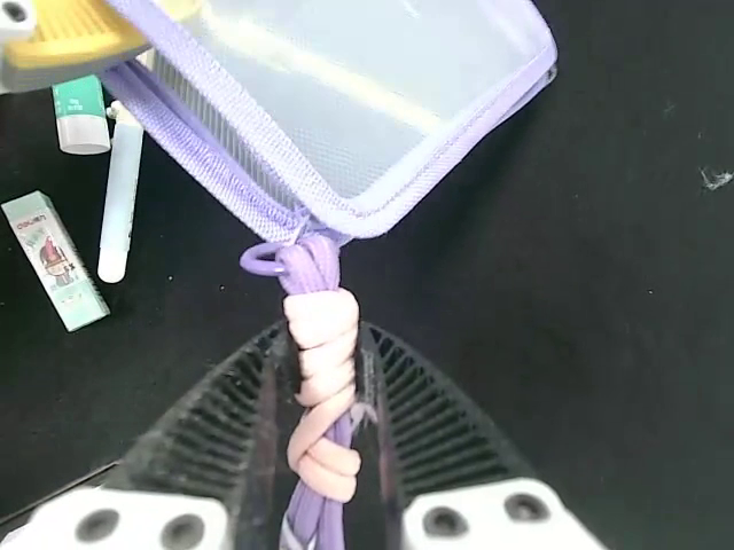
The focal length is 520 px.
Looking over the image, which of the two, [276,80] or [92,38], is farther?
[276,80]

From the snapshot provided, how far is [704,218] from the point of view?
0.327 meters

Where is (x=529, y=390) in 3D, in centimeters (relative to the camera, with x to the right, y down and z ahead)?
(9.5, 6.9, 29.5)

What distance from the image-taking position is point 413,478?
8.7cm

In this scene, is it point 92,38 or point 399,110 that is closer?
point 92,38

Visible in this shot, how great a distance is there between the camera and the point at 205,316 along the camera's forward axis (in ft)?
0.821

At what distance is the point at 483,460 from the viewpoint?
0.293 feet

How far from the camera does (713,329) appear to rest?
32.9cm

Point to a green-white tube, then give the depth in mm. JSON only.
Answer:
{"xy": [78, 115], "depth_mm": 227}

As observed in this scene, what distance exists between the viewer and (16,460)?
0.229m

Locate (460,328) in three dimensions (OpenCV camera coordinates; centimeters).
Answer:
(5.5, 3.3, 28.6)

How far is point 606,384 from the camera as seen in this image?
308 millimetres

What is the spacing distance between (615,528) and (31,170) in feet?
1.198

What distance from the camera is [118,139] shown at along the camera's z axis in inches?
9.34

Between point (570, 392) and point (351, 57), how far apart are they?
0.222 metres

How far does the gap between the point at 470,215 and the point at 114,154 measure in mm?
182

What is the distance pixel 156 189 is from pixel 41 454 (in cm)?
12.9

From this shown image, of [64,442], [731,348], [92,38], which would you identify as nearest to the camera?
[92,38]
